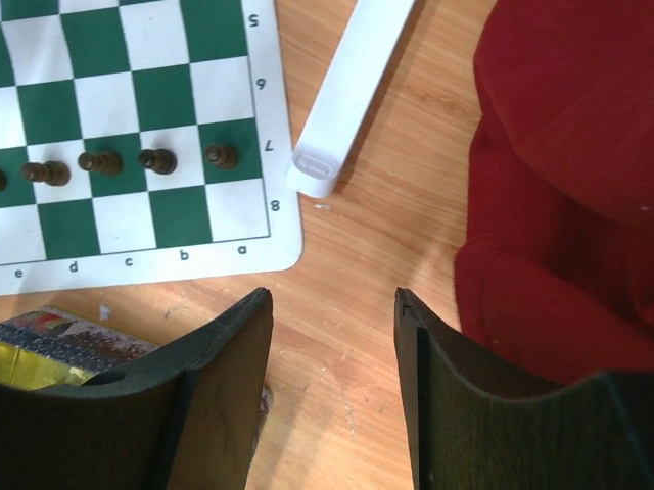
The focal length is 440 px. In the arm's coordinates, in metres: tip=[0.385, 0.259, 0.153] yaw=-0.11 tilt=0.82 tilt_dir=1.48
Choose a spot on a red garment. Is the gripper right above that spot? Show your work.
Red garment: at (636, 154)
Spot straight below the gripper: (346, 263)
Offset right in the image: about 0.078 m
Offset up in the image: about 0.043 m
Image right, in the arm's axes = (cos(yaw), sin(yaw)) = (cos(-0.11), sin(-0.11)) = (0.994, -0.110)
Image up, in the arm's axes = (-sin(yaw), cos(yaw)) = (0.110, 0.994)
Move = offset right * image right + offset up * image up = 0.078 * (0.994, -0.110) + 0.043 * (0.110, 0.994) = (0.082, 0.034) m
Goal = tip + move = (0.385, 0.259) + (0.082, 0.034) = (0.467, 0.293) m
Distance to move = sqrt(0.082^2 + 0.034^2) = 0.089 m
Lined up (within 0.02 m)? 0.089 >= 0.02, so no
